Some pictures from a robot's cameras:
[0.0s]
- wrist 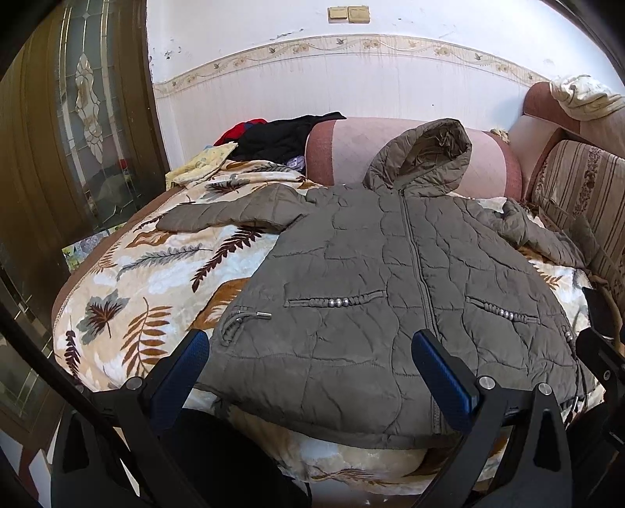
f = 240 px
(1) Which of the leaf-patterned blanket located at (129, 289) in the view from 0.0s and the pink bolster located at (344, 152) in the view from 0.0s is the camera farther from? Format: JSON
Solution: {"answer": "pink bolster"}
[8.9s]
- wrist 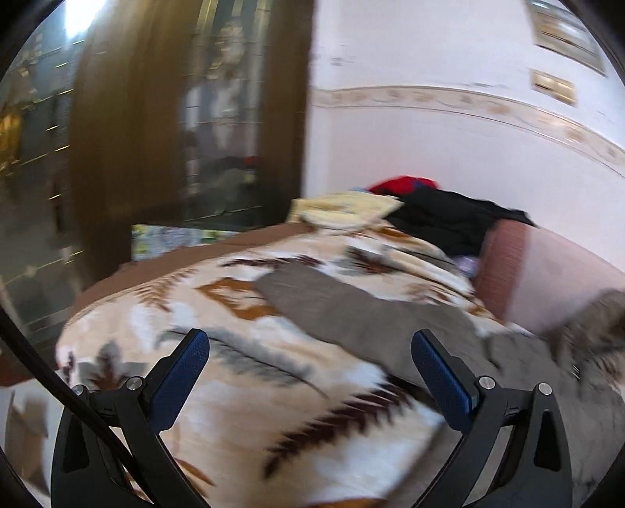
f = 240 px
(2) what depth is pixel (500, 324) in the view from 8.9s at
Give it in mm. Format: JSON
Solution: {"answer_mm": 397}
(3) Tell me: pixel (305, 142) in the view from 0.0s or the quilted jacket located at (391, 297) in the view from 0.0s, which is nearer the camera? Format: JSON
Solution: {"answer": "quilted jacket located at (391, 297) in the view from 0.0s"}
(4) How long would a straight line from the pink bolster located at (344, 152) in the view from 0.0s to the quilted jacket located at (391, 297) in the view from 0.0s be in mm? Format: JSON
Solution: {"answer_mm": 582}
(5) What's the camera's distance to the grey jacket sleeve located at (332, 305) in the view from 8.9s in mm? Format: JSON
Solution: {"answer_mm": 386}
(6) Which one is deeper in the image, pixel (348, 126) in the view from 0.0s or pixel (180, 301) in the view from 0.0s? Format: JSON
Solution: {"answer": "pixel (348, 126) in the view from 0.0s"}
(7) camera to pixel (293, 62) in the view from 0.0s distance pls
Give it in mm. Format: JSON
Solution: {"answer_mm": 781}
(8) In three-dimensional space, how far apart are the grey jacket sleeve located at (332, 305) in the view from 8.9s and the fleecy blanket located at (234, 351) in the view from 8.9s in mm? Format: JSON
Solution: {"answer_mm": 171}
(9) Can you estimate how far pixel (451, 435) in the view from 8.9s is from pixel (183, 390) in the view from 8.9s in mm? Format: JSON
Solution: {"answer_mm": 267}
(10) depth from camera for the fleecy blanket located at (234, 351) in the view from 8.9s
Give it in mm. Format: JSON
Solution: {"answer_mm": 300}
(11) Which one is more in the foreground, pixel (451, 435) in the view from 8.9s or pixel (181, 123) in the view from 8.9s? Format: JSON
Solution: {"answer": "pixel (451, 435) in the view from 8.9s"}
